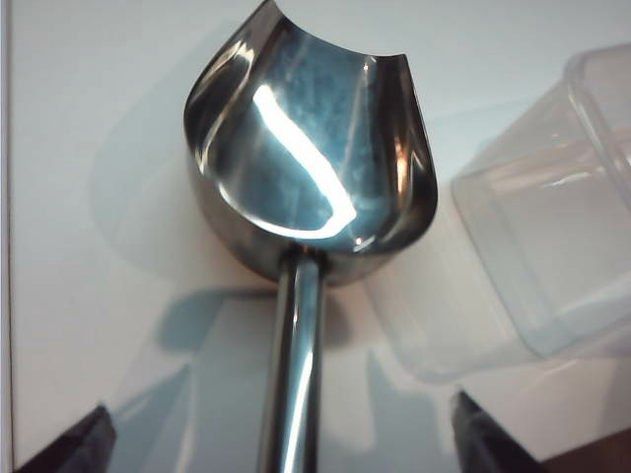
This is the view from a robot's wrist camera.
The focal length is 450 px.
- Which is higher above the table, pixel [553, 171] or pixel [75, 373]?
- Pixel [553, 171].
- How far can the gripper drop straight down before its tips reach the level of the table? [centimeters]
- 11.6 centimetres.
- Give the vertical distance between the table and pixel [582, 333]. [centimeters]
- 3.9 centimetres.
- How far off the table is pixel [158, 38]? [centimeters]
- 0.0 centimetres.
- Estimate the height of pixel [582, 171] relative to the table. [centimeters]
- 8.6 centimetres.
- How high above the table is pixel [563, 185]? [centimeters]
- 7.2 centimetres.
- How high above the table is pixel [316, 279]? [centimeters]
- 5.4 centimetres.
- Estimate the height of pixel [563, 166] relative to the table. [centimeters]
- 7.8 centimetres.
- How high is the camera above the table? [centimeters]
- 21.5 centimetres.
